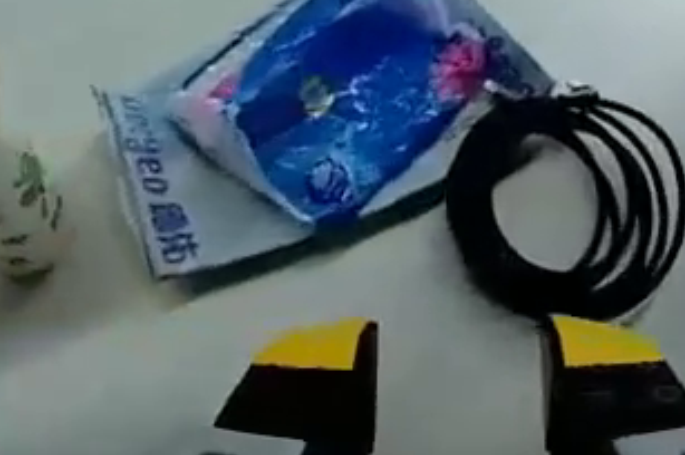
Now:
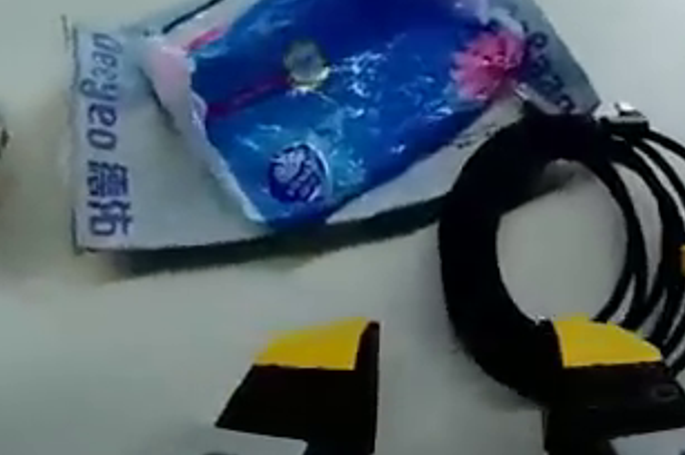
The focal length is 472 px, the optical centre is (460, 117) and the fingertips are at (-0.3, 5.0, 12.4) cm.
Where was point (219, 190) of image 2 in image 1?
[270, 206]
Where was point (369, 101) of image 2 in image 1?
[370, 115]
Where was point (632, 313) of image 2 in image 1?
[612, 248]
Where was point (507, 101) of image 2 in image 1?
[479, 96]
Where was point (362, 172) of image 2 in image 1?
[377, 172]
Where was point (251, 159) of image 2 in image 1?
[290, 176]
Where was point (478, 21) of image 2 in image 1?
[444, 35]
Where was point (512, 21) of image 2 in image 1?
[471, 30]
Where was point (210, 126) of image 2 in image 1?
[257, 156]
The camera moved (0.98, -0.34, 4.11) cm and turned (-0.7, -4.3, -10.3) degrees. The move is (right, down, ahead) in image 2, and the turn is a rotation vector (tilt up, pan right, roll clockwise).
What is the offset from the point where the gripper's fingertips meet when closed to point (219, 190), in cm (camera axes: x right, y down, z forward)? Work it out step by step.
Same point in image 1: (270, 206)
Lens distortion: too large to triangulate
Depth by eye ≈ 13.9 cm
Right of the camera ≈ -7.9 cm
Down from the camera ≈ 2.4 cm
Offset = (right, down, depth) − fingertips = (-7.9, 2.4, 13.9) − (-0.3, 5.0, 12.4) = (-7.6, -2.6, 1.5) cm
Is that point where the fingertips would close? no
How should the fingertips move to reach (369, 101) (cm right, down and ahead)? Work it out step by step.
Same point in image 1: (370, 115)
Lens distortion: small
With the camera's turn undone = (370, 115) rotated by (0.7, 4.3, 10.3) degrees = (408, 97)
Shift in x = 408 − 369 = 39 px
Pixels from centre = 408 − 460 = -52 px
Depth = (focal length × move right − pixels from centre × move ahead) / shift = (472 × 0.98 − (-52) × 4.11) / 39 = (462.56 − (-213.72)) / 39 = 676.28 / 39 = 17.3 cm
Right of the camera = (x − centre x) × depth / focal length = (369 − 460) × 17.3 / 472 = -3.3 cm
Down from the camera = (y − centre y) × depth / focal length = (101 − 117) × 17.3 / 472 = -0.6 cm
Offset = (right, down, depth) − fingertips = (-3.3, -0.6, 17.3) − (-0.3, 5.0, 12.4) = (-3.0, -5.6, 4.9) cm
Is that point where the fingertips would close? no
